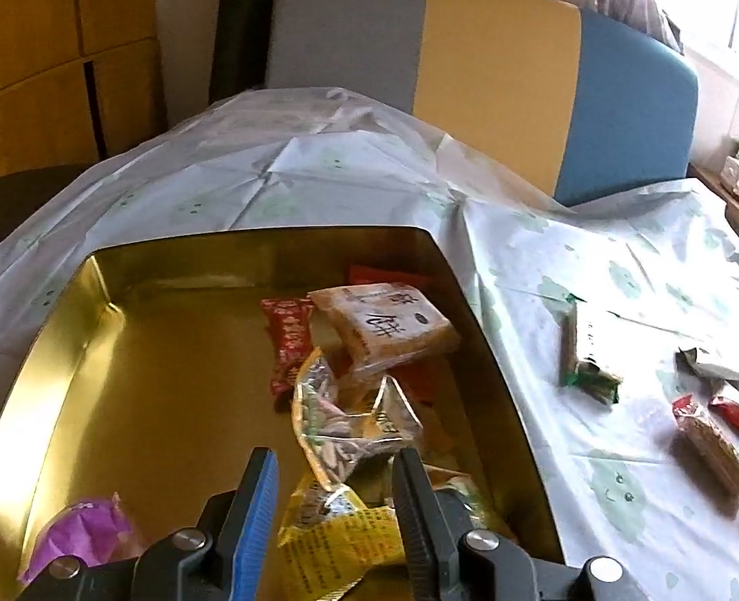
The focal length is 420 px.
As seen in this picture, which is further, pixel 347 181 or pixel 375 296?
pixel 347 181

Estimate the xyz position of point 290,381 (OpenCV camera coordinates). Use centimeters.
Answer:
(-4.6, 4.7, 23.9)

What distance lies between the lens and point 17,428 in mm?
169

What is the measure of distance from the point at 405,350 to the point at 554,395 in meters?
0.125

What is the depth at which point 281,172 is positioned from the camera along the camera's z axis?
49.9cm

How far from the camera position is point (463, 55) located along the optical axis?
0.843 metres

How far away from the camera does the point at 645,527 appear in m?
0.198

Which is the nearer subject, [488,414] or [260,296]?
[488,414]

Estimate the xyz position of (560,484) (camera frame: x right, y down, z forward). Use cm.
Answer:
(11.8, 10.7, 21.9)

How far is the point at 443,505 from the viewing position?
0.284 feet

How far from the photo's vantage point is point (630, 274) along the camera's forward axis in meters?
0.432

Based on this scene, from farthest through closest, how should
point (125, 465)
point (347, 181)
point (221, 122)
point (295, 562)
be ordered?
point (221, 122)
point (347, 181)
point (125, 465)
point (295, 562)

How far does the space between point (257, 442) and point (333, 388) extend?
5.6 centimetres

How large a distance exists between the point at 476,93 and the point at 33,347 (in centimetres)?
96.4

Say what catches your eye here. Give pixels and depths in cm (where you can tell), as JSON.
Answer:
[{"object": "gold tin", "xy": [21, 417], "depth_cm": 17.5}, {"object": "clear crinkled bag", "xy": [351, 427]}, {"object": "tan biscuit pack", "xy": [385, 331], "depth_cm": 23.7}, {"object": "purple packet", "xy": [83, 533], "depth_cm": 13.3}, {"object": "red wrapper", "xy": [287, 337], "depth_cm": 25.9}, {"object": "yellow packet", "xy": [337, 537], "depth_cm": 15.6}]

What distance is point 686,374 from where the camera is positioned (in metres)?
0.319

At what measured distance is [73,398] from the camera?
0.230 meters

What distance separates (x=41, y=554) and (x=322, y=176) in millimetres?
474
